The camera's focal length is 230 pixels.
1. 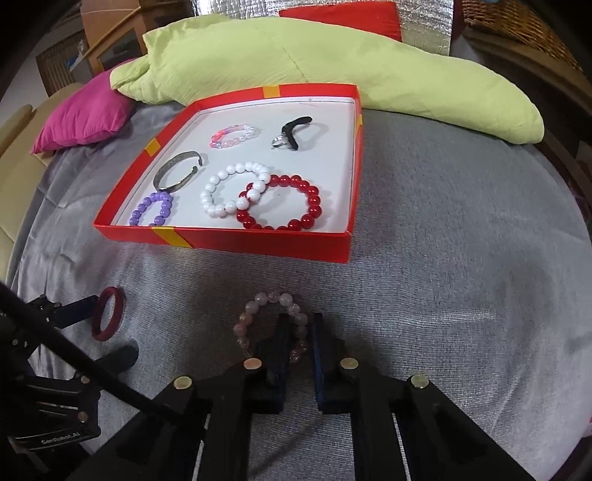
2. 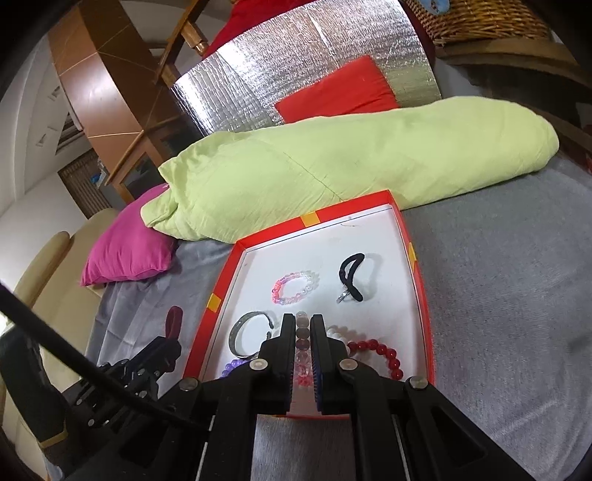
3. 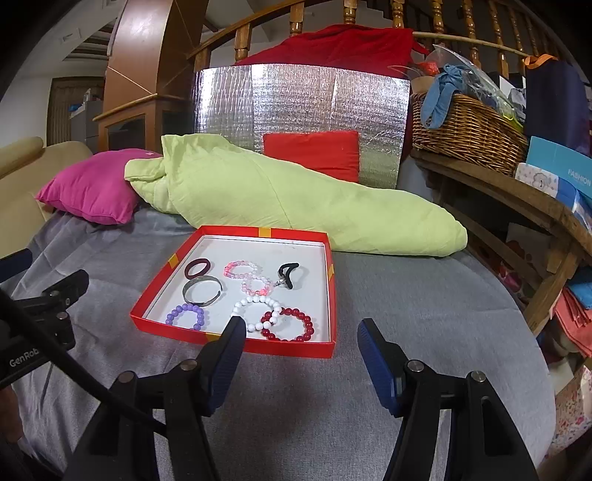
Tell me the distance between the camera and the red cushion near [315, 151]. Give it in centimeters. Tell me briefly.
Roughly 86.5 cm.
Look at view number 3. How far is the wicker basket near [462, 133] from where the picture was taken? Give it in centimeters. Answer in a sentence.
I'd say 47.5 cm.
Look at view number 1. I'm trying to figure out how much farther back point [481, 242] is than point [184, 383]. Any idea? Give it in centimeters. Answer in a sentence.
Point [481, 242] sits 7.7 cm further back.
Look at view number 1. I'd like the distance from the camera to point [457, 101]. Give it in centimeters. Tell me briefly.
About 19.9 cm from the camera.
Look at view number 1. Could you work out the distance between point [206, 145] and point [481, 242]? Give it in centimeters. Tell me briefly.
Approximately 30.5 cm.
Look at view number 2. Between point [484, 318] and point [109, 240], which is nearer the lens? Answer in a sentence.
Point [484, 318] is nearer.
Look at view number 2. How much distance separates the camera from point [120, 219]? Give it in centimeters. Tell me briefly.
Maybe 55.2 cm.
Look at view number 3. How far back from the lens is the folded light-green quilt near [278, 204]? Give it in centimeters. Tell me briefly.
44.6 cm.
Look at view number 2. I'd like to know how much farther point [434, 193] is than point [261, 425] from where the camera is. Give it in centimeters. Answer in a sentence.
Point [434, 193] is farther by 8.9 cm.
